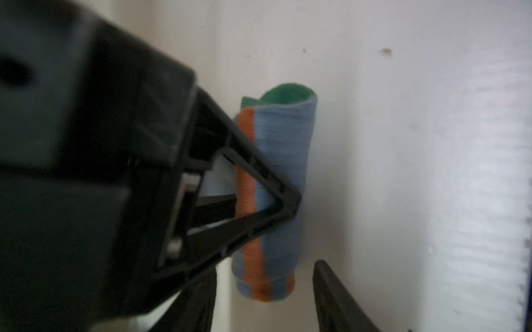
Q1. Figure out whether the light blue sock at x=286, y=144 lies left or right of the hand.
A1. right

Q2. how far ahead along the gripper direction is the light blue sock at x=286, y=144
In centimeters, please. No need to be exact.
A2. ~3 cm

